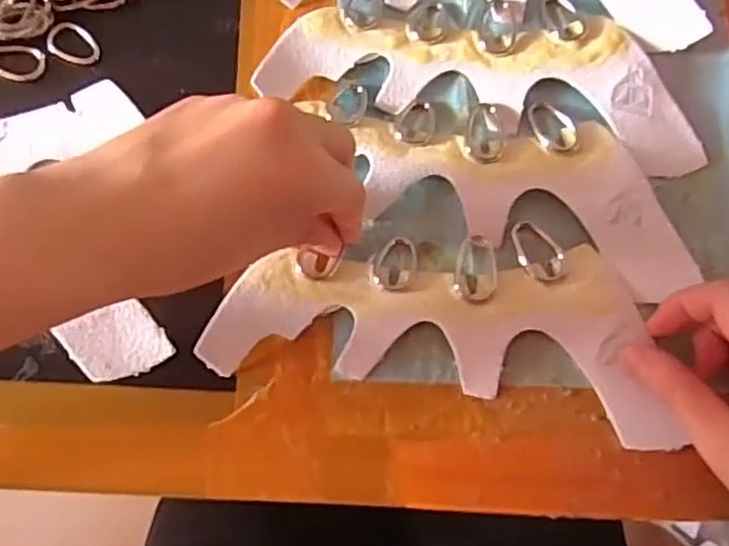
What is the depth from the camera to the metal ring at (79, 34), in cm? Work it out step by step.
Opposite edges: (45, 46), (99, 46)
Physical span across the view ≈ 2.7 cm
Span in the image = 99 - 45 = 54 px
Focal length ≈ 710 px
Depth = focal length · physical span / span in the image = 710 · 2.7 / 54 = 35.5 cm
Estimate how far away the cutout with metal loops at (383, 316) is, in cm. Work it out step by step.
Opposite edges: (194, 352), (691, 441)
Physical span across the view ≈ 22.9 cm
Span in the image = √((691 - 194)² + (441 - 352)²) = 505 px
Depth = focal length · physical span / span in the image = 710 · 22.9 / 505 = 32.2 cm
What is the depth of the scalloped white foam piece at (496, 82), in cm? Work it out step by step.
Opposite edges: (260, 62), (706, 156)
Physical span across the view ≈ 23.0 cm
Span in the image = √((706 - 260)² + (156 - 62)²) = 456 px
Depth = focal length · physical span / span in the image = 710 · 23.0 / 456 = 35.8 cm
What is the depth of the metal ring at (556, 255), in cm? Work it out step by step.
Opposite edges: (511, 228), (563, 278)
Physical span across the view ≈ 3.4 cm
Span in the image = √((563 - 511)² + (278 - 228)²) = 72 px
Depth = focal length · physical span / span in the image = 710 · 3.4 / 72 = 33.5 cm
